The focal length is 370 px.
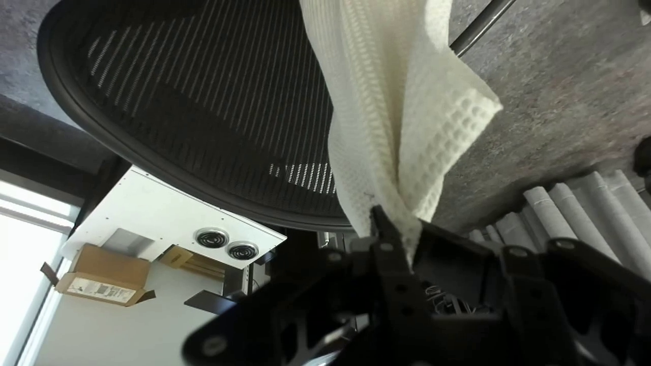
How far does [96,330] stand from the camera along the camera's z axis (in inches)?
51.73

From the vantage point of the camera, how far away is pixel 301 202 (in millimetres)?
541

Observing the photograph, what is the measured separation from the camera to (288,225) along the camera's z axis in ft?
1.714

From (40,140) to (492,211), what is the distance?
2.220 metres

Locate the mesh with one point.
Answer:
[204,102]

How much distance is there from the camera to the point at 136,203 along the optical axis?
1.164 meters

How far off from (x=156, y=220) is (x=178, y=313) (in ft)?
1.553

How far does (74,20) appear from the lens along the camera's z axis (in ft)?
1.237

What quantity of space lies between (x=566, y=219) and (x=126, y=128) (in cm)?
202.4

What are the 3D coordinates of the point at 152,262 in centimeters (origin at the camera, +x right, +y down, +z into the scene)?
(-70.2, 31.2, 149.7)

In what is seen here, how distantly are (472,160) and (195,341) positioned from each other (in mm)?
1911

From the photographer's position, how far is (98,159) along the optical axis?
1511mm

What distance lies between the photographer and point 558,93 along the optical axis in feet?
5.151

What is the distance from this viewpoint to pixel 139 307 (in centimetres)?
142.2

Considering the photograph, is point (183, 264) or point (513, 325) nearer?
point (513, 325)

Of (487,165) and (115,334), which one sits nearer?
(115,334)

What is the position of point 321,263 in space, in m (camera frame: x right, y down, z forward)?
(-0.002, 0.025, 0.117)

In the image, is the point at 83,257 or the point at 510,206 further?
the point at 510,206

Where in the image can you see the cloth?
(377, 102)
